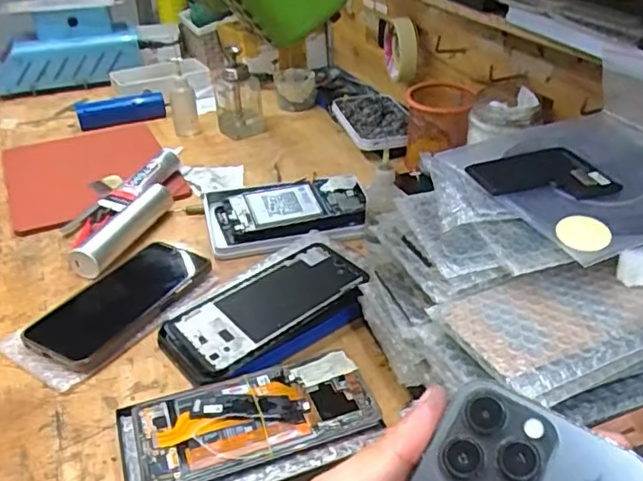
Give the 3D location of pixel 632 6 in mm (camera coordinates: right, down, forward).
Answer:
(219, -165, 418)

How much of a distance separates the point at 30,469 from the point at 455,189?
34.1 centimetres

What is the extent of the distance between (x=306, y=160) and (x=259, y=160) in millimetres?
66

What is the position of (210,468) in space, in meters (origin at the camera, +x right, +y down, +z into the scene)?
(-0.071, 0.146, 0.373)

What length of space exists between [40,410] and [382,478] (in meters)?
0.314

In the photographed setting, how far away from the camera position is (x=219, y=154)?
2.712 feet

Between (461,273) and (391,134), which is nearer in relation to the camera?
(461,273)

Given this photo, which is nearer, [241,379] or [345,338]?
[241,379]

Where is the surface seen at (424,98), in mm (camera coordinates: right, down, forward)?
(125, -172, 716)

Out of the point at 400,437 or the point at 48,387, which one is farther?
the point at 48,387

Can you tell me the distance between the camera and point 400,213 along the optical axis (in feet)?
1.364

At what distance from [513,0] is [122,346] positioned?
1.469ft

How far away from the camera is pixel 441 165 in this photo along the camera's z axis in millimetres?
415

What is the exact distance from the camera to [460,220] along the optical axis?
0.377 m

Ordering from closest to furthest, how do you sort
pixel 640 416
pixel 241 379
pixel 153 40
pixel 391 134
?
pixel 640 416 → pixel 241 379 → pixel 391 134 → pixel 153 40

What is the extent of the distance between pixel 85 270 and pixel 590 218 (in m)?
0.452

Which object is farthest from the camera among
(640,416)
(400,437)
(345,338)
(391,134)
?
(391,134)

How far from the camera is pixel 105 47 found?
3.135 ft

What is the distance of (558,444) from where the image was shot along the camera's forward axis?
0.219m

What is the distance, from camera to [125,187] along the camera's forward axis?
0.679 m

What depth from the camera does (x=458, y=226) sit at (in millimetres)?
378

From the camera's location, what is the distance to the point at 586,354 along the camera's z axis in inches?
12.29

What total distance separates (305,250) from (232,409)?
0.179 metres
